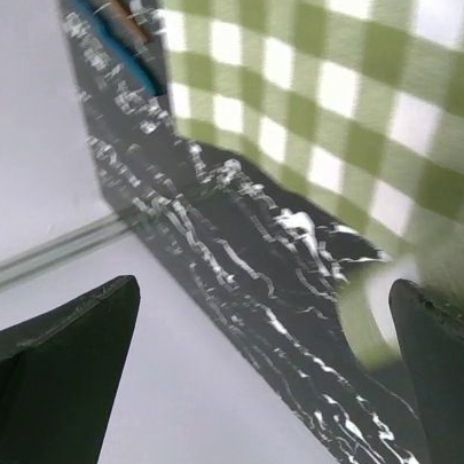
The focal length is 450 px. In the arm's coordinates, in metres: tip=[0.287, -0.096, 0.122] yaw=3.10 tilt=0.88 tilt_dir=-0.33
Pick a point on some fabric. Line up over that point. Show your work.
Fabric: pixel (437, 93)
Spot straight below the gripper: (446, 178)
Offset right in the picture ≈ -0.015 m
Offset up in the picture ≈ 0.037 m
Picture right, in the arm's axes = (cos(yaw), sin(yaw)) = (cos(3.10), sin(3.10)) = (-0.999, 0.042)
Picture up, in the arm's axes = (-sin(yaw), cos(yaw)) = (-0.042, -0.999)
Move = offset right · picture right + offset up · picture up = -0.015 · (-0.999, 0.042) + 0.037 · (-0.042, -0.999) = (0.013, -0.038) m
New position = tip + move = (0.287, -0.096) + (0.013, -0.038) = (0.300, -0.134) m
Distance to move = √(0.013² + (-0.038)²) = 0.040 m
Lined up already (within 0.02 m)? 0.040 ≥ 0.02, so no
